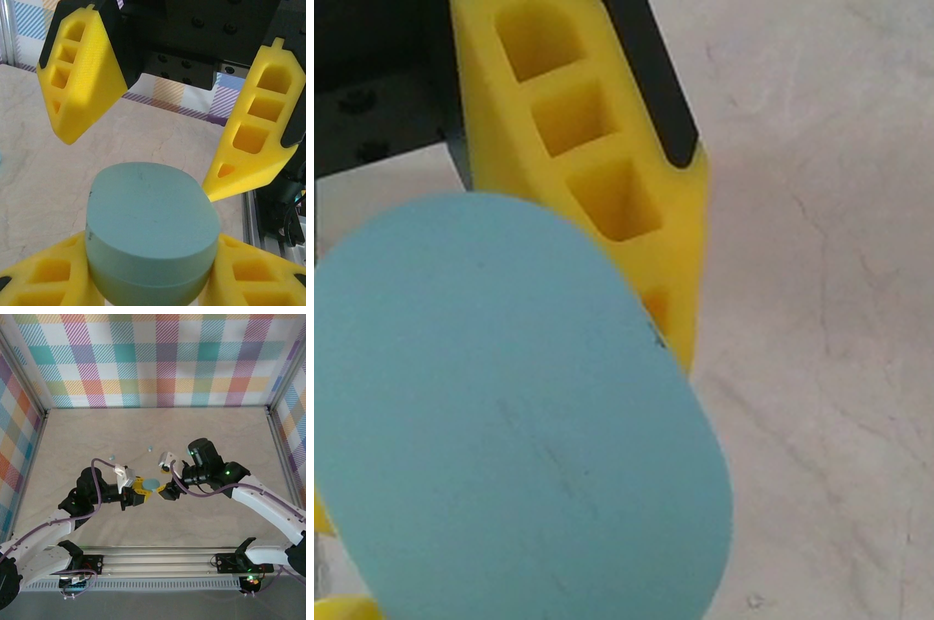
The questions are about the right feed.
1. Distance from the case located at <504, 447> to the surface at <534, 509>?
0.7 cm
2. What is the distance between the surface at <671, 89> and the surface at <757, 401>, measured point to point?
24.6 cm
3. Compared to the surface at <576, 112>, how much farther from the lens is the surface at <860, 45>?
32.4 cm
4. Given the case located at <504, 447> and the surface at <853, 440>, return the one farther from the camera.
The surface at <853, 440>
